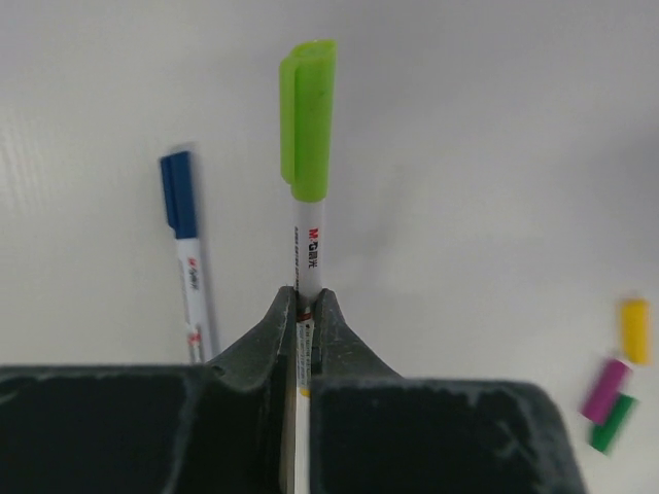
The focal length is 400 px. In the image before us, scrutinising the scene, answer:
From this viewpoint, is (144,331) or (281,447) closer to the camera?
(281,447)

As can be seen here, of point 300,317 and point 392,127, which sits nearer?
point 300,317

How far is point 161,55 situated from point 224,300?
0.121m

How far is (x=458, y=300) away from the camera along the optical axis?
233 millimetres

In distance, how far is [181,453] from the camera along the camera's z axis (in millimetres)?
32

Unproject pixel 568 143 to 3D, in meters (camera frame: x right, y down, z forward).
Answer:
(0.146, -0.065, 0.243)

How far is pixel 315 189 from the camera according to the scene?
0.113 m

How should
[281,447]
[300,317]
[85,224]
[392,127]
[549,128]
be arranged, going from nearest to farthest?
[281,447]
[300,317]
[85,224]
[392,127]
[549,128]

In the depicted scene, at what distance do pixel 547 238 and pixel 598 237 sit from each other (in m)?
0.039

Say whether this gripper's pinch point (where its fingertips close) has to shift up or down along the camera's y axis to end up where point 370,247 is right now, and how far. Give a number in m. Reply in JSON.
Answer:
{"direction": "up", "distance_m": 0.020}

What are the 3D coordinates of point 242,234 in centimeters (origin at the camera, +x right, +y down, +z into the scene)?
(-4.3, -0.8, 20.2)

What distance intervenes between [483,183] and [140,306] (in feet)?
0.639

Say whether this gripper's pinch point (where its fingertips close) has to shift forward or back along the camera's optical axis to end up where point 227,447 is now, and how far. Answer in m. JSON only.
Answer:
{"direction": "back", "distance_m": 0.104}

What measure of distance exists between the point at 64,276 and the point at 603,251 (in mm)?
306

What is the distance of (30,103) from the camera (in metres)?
0.177

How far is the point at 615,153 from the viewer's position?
0.825 feet

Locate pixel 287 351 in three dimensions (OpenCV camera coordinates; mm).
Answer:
(-9, 23, 90)

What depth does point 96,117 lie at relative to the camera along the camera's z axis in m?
0.183

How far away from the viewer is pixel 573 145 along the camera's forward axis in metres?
0.244

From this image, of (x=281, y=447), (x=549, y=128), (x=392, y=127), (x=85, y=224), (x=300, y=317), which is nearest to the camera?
(x=281, y=447)

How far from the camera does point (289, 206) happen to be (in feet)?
0.677

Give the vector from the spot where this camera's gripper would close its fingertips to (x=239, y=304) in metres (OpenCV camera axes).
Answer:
(-0.046, 0.009, 0.054)

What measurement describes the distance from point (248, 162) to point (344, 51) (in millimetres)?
76

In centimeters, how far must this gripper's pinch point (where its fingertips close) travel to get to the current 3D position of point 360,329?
7.7

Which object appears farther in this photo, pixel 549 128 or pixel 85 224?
pixel 549 128

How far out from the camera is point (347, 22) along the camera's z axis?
20.7cm

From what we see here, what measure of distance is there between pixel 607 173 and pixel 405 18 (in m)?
0.159
